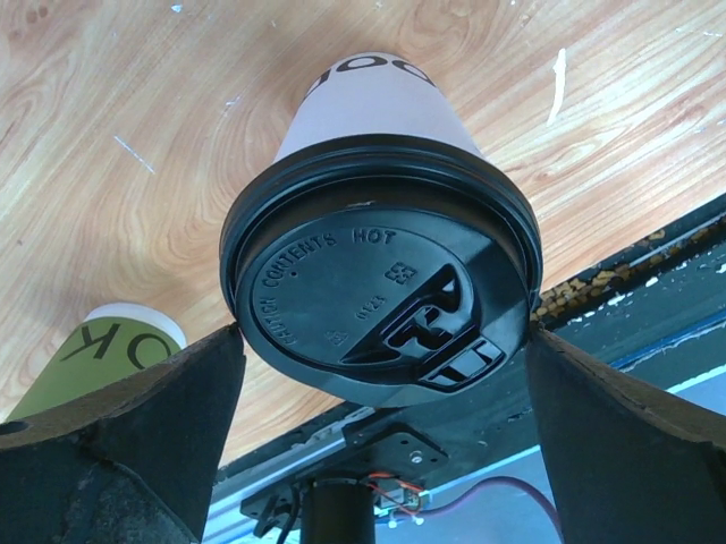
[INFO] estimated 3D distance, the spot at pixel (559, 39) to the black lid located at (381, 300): 15.0 cm
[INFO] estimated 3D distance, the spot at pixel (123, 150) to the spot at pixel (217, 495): 35.6 cm
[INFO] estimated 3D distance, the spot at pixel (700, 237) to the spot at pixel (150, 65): 31.0 cm
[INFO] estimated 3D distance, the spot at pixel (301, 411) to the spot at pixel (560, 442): 28.2 cm
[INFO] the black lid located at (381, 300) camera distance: 12.6 cm
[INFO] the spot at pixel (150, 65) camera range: 20.7 cm
